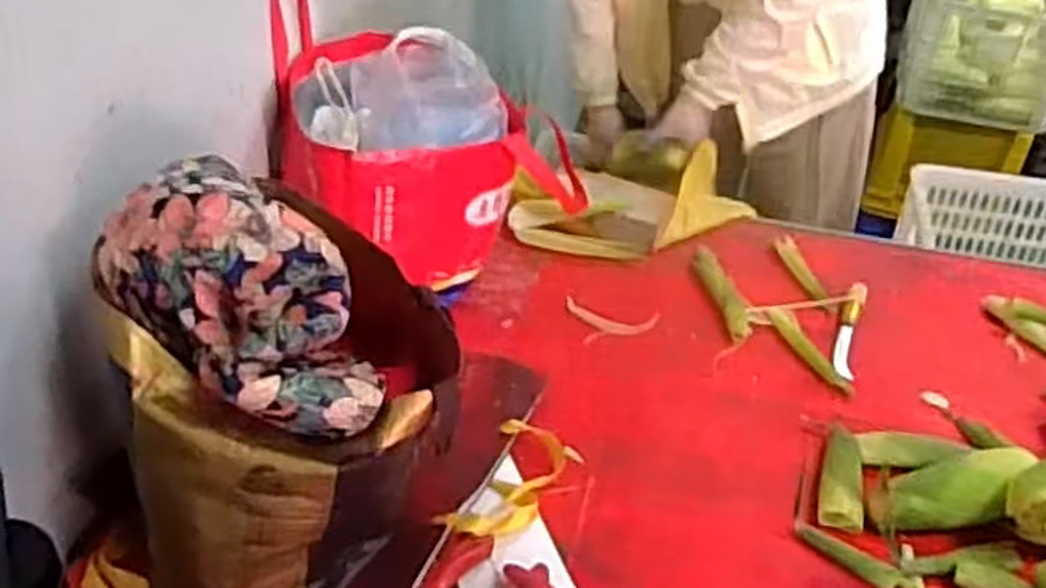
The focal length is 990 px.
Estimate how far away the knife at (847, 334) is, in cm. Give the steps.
Opposite edges: (859, 282), (842, 383)
Actual size across the line of sight ≈ 14.1 cm
Apparent size = √((859 − 842)² + (383 − 282)²) = 102 px
Distance = focal length × actual size / apparent size = 990 × 14.1 / 102 = 136.9 cm
